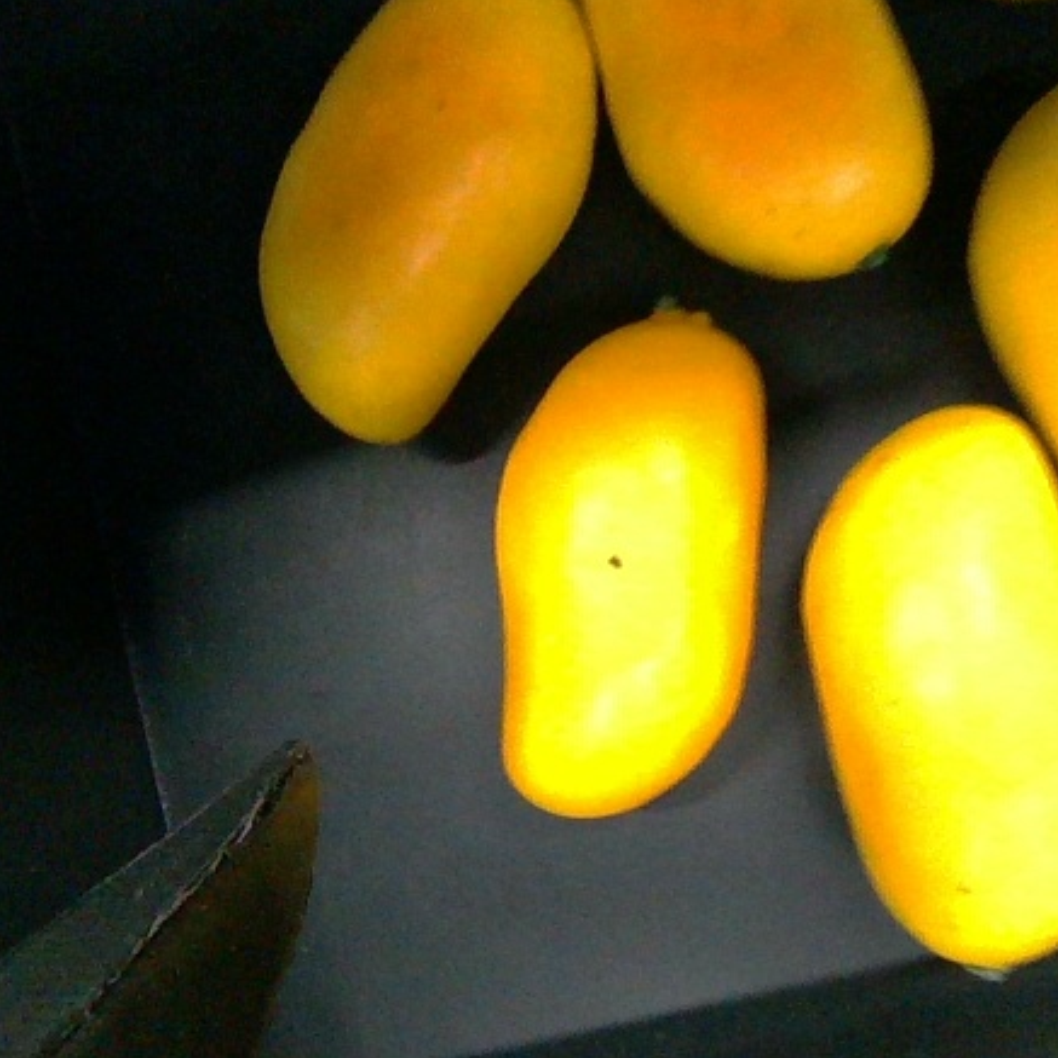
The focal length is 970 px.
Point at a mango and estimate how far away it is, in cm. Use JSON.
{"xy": [434, 170], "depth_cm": 21.0}
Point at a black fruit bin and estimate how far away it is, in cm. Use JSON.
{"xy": [139, 575], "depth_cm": 26.7}
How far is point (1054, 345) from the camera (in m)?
0.196
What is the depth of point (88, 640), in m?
0.255
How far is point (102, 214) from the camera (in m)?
0.275
